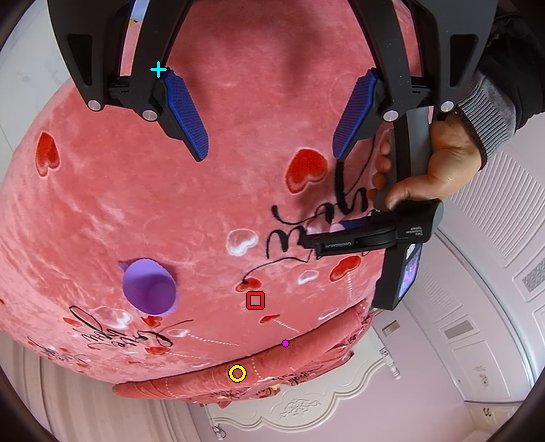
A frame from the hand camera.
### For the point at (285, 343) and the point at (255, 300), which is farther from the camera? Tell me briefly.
Looks like the point at (285, 343).

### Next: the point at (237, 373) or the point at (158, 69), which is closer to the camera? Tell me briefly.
It looks like the point at (158, 69) is nearer.

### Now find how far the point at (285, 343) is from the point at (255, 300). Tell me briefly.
It's about 52.6 cm.

